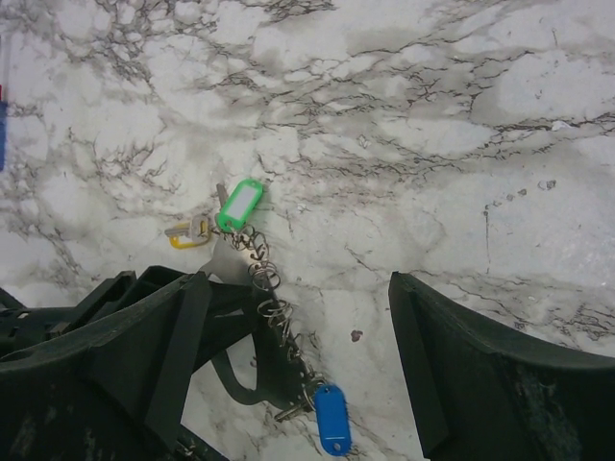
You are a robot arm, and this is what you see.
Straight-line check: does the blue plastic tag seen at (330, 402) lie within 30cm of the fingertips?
Yes
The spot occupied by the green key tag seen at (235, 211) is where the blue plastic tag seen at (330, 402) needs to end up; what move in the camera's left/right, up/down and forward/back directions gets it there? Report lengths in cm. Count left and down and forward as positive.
7.3, -13.8, 3.1
